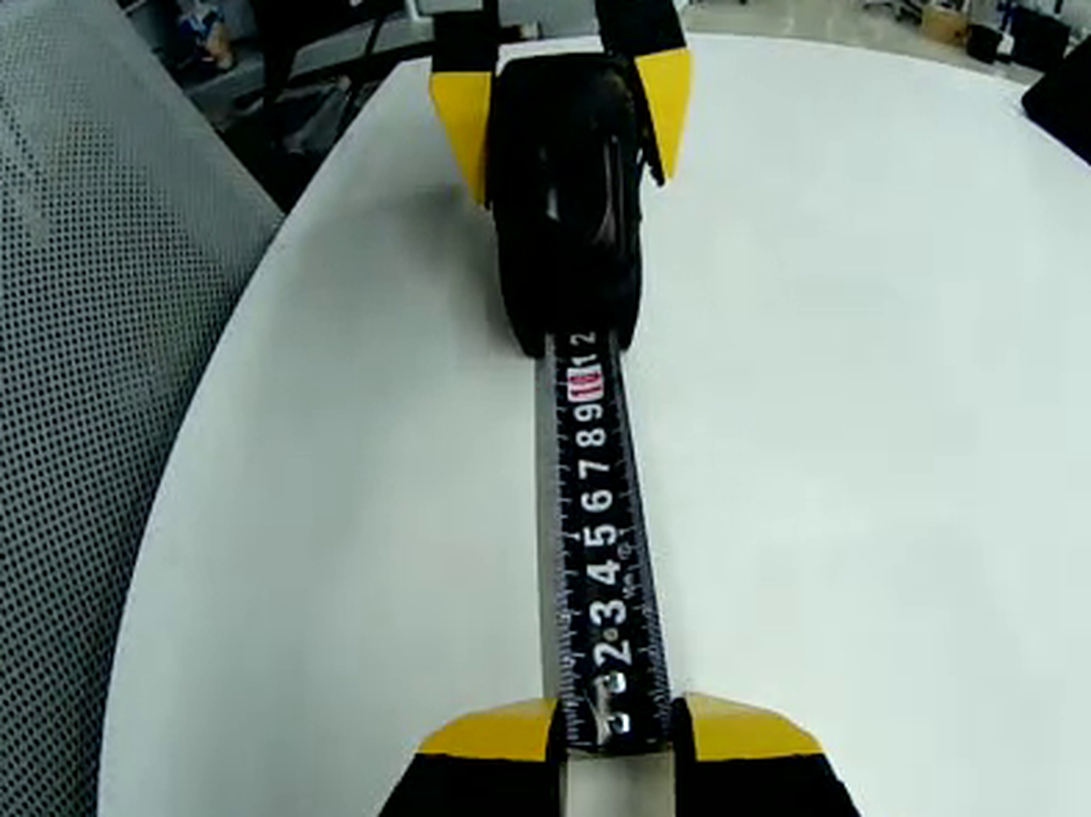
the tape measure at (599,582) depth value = 13.6 centimeters
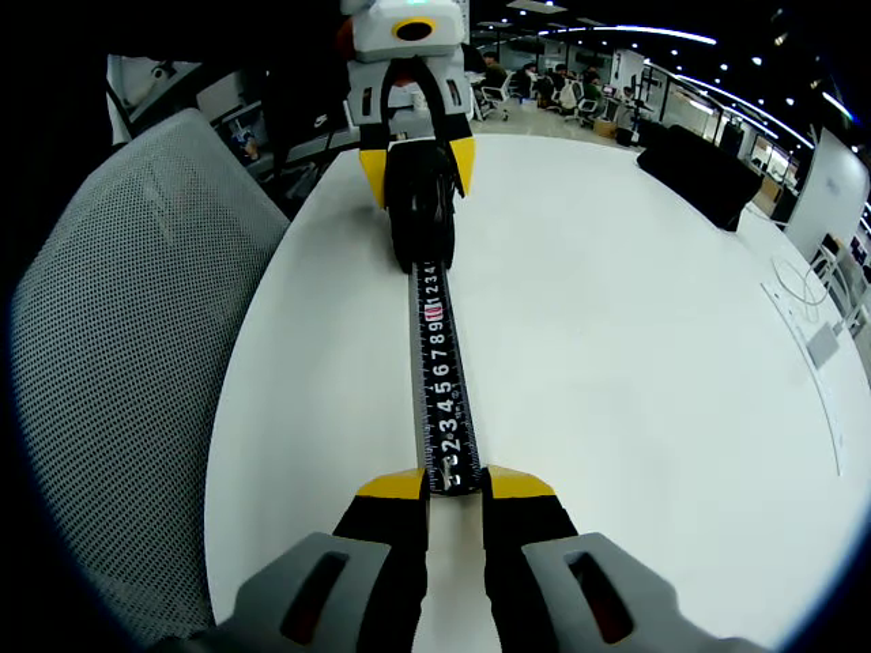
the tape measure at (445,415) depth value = 13.4 centimeters
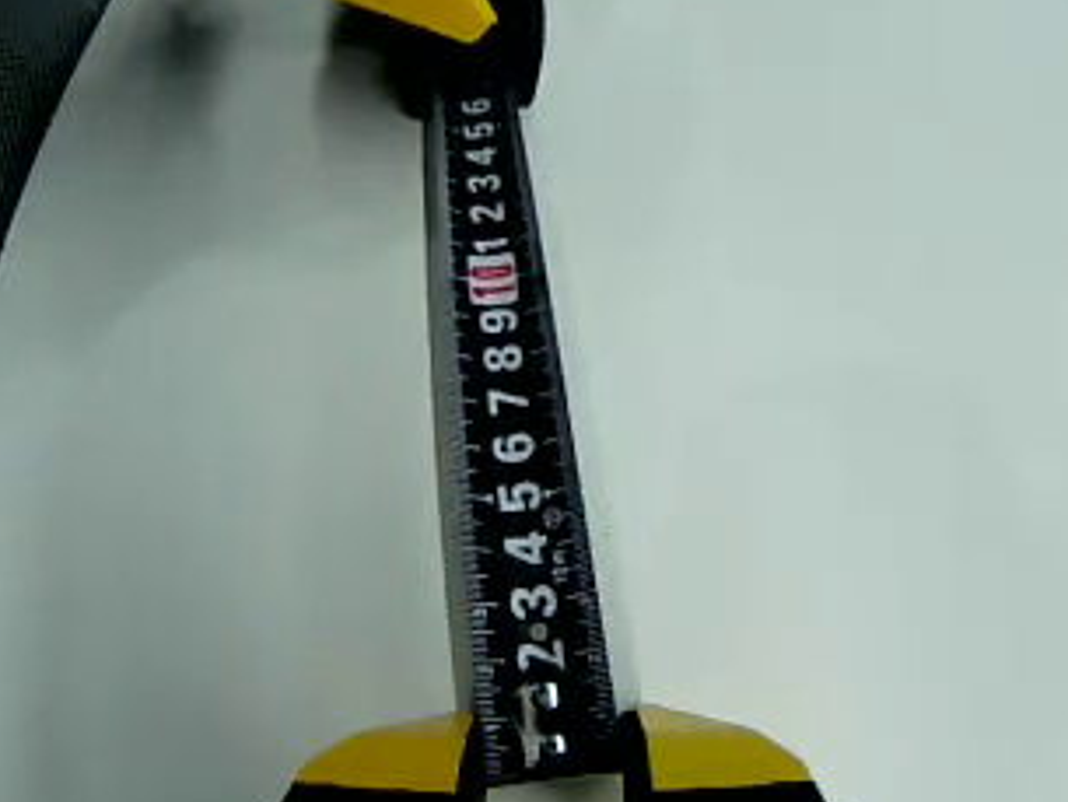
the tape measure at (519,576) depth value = 12.6 centimeters
